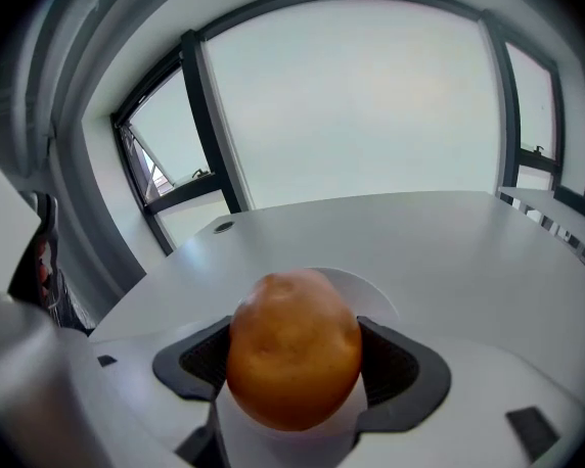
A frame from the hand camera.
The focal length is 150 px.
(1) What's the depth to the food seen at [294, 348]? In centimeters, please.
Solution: It's 5.2 centimeters away.
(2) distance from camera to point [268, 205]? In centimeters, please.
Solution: I'd say 88.1 centimeters.
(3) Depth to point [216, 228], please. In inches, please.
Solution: It's roughly 16.6 inches from the lens.
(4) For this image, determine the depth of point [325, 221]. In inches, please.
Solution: It's about 11.9 inches away.
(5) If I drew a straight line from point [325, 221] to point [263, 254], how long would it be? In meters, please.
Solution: It comes to 0.141 meters.
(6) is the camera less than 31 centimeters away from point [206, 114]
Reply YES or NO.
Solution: NO
